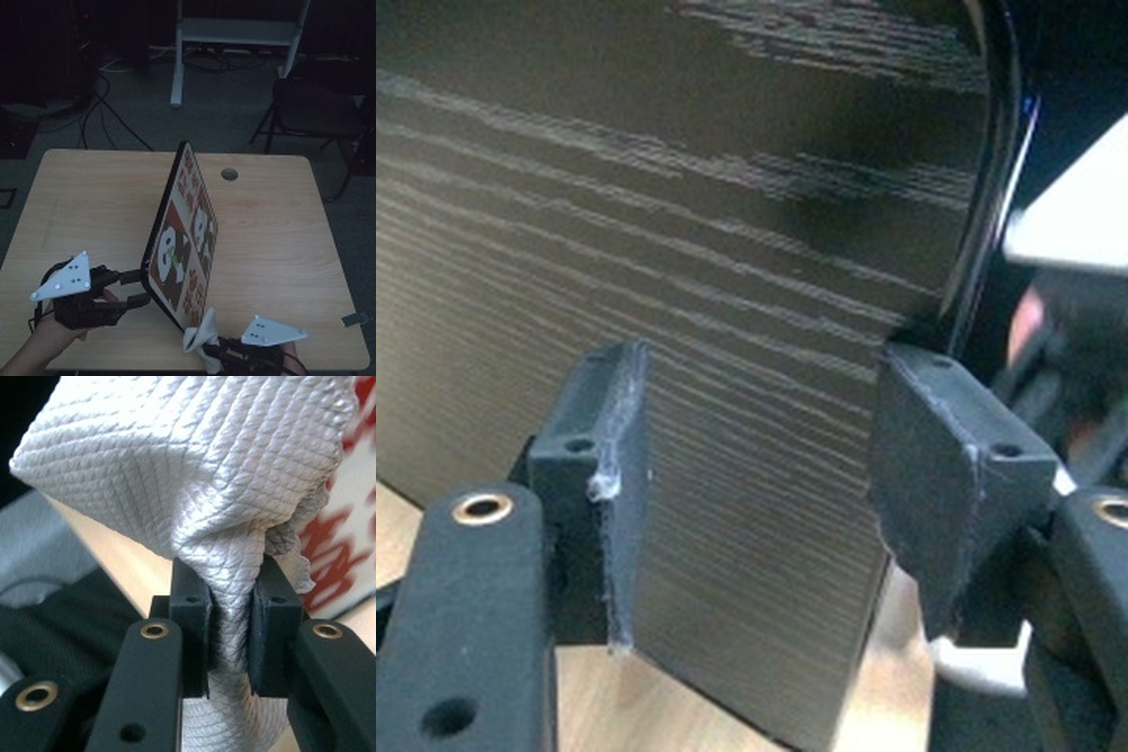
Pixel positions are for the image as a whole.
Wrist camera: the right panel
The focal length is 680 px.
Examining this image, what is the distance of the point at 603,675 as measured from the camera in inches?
11.77

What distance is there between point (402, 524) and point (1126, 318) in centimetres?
34.4

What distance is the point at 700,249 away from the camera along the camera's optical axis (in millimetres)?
122

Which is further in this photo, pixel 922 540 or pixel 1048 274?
pixel 1048 274

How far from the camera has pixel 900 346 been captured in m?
0.11

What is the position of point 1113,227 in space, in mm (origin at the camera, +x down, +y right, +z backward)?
(-46, 111, -218)

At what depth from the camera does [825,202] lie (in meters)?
0.10

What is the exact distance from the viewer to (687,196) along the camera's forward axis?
0.11 meters

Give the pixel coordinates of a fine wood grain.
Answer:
[552,268]

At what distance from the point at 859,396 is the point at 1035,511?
5.1 cm

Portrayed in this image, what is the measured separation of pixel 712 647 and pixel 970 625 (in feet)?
0.59

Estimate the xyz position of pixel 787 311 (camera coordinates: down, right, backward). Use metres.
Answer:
(-0.011, 0.006, -0.121)

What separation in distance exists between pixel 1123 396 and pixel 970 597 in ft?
0.62

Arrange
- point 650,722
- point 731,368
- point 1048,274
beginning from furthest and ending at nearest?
point 650,722
point 1048,274
point 731,368

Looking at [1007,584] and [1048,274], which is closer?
[1007,584]

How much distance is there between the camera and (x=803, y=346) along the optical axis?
125 mm

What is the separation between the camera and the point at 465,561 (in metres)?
0.06

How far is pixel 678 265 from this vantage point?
0.425 feet
